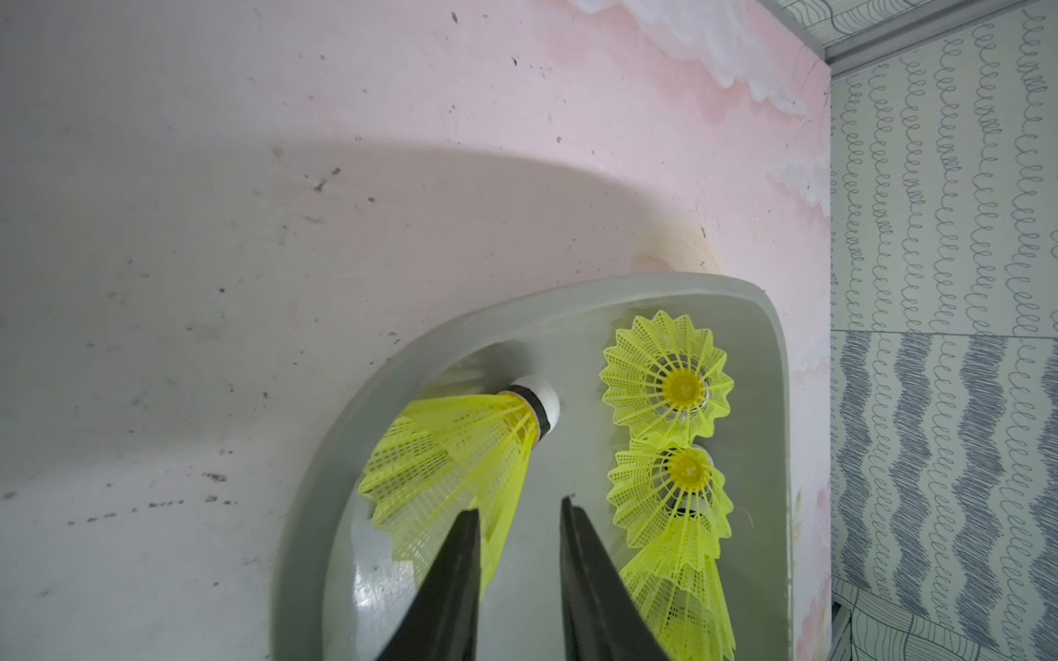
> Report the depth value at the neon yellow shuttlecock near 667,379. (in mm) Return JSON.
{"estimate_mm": 200}
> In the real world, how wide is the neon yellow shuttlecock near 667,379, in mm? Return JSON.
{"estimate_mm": 62}
